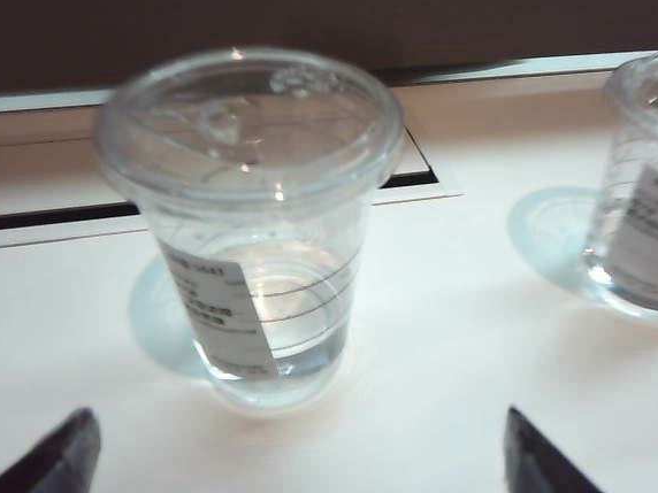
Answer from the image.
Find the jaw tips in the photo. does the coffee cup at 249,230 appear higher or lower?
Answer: higher
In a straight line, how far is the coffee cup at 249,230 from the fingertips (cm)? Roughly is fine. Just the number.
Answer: 6
